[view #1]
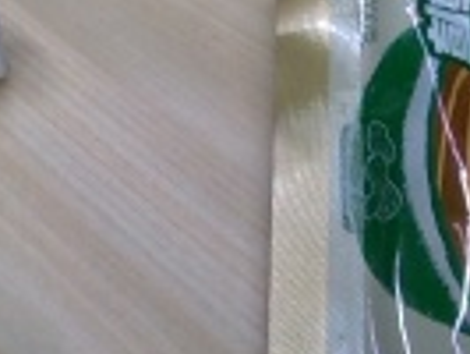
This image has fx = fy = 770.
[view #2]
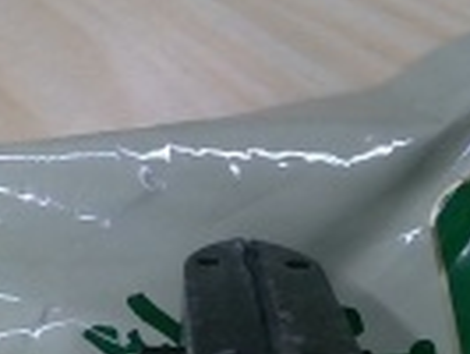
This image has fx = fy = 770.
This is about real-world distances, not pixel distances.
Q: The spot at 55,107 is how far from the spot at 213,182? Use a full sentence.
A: The spot at 213,182 and the spot at 55,107 sit about 4.1 cm from each other.
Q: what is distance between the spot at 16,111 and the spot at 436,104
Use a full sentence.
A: Measured point to point, the spot at 16,111 and the spot at 436,104 are 6.7 cm apart.
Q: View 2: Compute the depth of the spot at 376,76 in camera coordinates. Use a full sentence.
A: The spot at 376,76 sits 13.0 cm from the camera.
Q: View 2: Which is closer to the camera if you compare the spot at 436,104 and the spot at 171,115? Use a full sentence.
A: Comparing the spot at 436,104 and the spot at 171,115, the smaller distance from the camera belongs to the spot at 436,104.
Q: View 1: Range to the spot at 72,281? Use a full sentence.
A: The spot at 72,281 has a depth from the camera of 13.7 cm.
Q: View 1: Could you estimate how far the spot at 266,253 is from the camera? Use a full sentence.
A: The camera is separated from the spot at 266,253 by 14.2 cm.
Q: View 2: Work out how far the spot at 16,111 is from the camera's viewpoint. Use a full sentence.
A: The distance between the lens and the spot at 16,111 is 12.8 cm.
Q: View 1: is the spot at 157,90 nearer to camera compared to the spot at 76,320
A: no
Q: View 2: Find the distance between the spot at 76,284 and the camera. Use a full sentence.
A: Looking through the camera, the spot at 76,284 is about 8.9 cm away.
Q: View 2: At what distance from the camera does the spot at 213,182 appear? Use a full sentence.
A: Looking through the camera, the spot at 213,182 is about 10.0 cm away.
